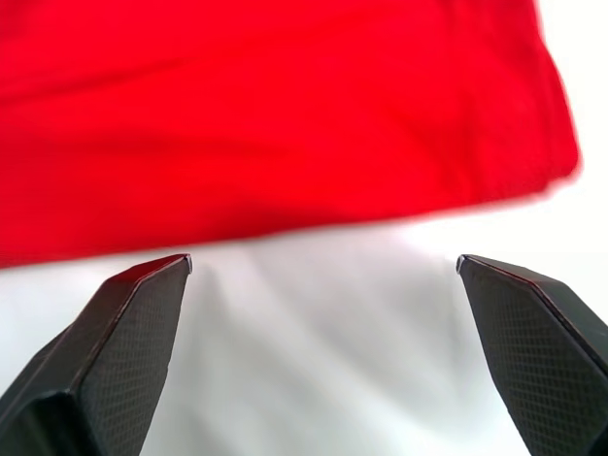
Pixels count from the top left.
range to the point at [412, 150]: 11.4 cm.
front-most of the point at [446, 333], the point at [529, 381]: The point at [529, 381].
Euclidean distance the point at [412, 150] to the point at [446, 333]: 5.5 cm.
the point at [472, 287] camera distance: 9.5 cm.
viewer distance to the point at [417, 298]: 11.3 cm.
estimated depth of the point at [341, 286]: 11.7 cm.
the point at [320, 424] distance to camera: 11.7 cm.
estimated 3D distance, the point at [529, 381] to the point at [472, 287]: 2.9 cm.
